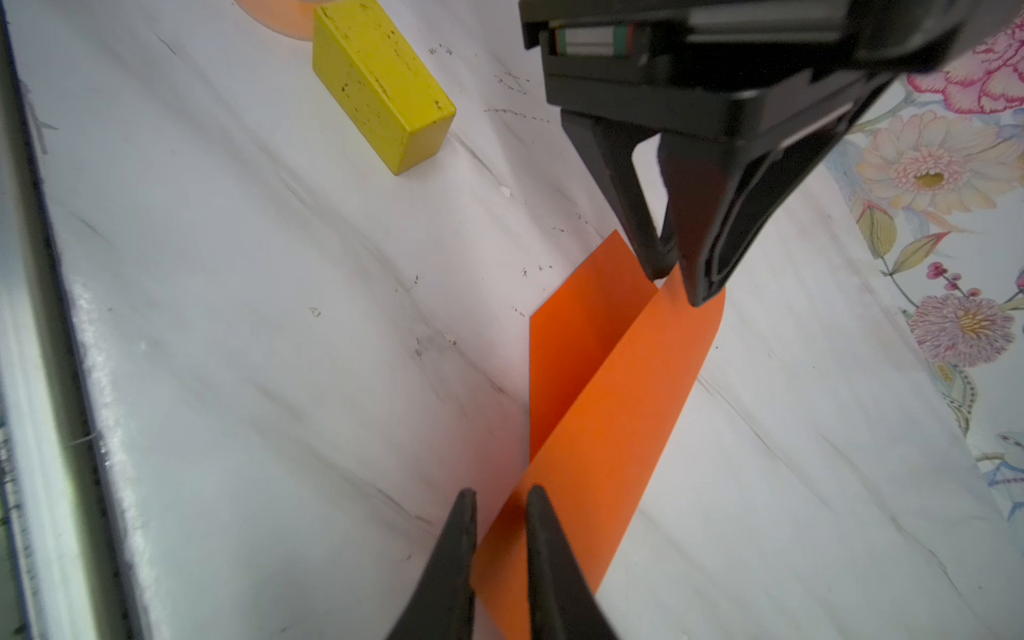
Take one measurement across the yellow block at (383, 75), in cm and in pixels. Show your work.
Physical size ≈ 4.0 cm
Opposite edges: (341, 107), (415, 52)
Apparent size = √((415 - 341)² + (107 - 52)²) = 92 px
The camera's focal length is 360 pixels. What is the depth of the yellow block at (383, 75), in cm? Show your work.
Distance from the camera = focal length · physical size / apparent size = 360 · 4.0 / 92 = 15.7 cm
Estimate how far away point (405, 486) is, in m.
0.136
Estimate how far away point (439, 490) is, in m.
0.141
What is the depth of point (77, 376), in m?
0.104
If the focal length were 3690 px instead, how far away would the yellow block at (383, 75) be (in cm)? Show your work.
Distance from the camera = focal length · physical size / apparent size = 3690 · 4.0 / 92 = 160.4 cm
